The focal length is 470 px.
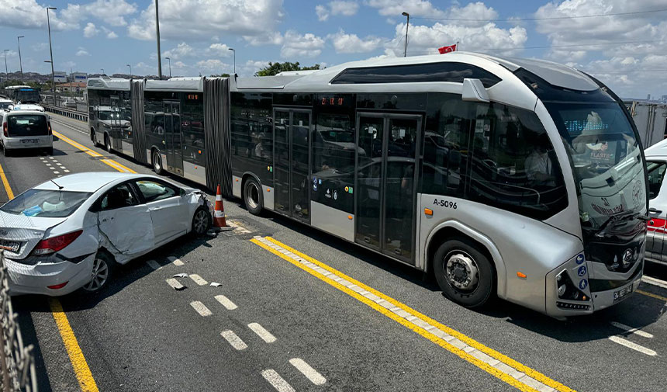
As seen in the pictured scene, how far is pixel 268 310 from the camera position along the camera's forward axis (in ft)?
20.3

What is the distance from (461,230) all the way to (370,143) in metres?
2.14

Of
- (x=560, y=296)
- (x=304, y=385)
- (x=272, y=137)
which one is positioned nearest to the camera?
(x=304, y=385)

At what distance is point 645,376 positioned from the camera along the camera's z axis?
4.81 m

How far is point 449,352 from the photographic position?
5234 mm

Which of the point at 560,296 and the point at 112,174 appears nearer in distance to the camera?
the point at 560,296

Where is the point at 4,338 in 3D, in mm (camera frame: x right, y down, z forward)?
(-1812, 781, 2568)

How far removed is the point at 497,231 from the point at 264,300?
3242 mm

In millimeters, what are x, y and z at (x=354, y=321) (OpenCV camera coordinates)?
(261, 1594, 5918)

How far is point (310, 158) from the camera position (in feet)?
29.2

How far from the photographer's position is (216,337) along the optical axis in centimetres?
545

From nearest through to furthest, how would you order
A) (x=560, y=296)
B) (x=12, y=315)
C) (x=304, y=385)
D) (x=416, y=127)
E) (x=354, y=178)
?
(x=12, y=315), (x=304, y=385), (x=560, y=296), (x=416, y=127), (x=354, y=178)

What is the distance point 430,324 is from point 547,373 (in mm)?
1468

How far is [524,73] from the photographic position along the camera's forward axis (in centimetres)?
576

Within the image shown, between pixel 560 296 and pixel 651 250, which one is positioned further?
pixel 651 250

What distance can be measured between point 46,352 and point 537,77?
21.2 ft

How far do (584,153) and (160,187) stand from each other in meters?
6.70

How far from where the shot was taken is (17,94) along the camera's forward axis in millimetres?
57500

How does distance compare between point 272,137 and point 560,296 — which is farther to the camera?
point 272,137

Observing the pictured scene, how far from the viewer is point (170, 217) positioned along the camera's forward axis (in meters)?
8.22

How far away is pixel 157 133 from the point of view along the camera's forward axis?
16188 mm

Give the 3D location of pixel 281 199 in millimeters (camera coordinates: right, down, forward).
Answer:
(-1106, 83, 10008)

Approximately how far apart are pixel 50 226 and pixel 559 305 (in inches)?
251
